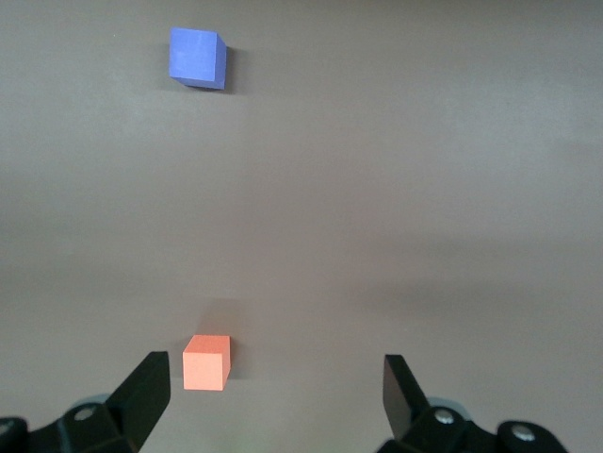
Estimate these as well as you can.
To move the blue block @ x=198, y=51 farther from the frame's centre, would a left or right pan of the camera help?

right

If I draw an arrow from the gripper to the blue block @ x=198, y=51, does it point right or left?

left

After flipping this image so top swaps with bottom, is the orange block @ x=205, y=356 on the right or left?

left

